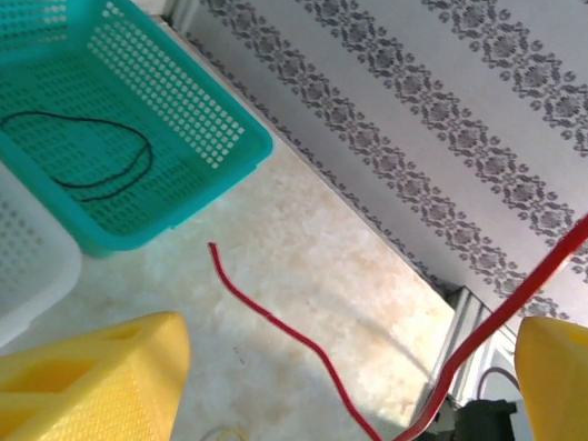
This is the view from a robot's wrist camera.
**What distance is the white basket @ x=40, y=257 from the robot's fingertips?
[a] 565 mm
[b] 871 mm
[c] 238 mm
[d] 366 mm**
[d] 366 mm

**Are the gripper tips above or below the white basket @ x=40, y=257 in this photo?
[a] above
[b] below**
[b] below

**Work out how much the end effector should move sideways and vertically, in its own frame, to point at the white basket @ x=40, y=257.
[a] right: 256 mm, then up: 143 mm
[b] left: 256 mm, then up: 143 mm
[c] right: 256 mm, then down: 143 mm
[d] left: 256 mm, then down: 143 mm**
[d] left: 256 mm, then down: 143 mm

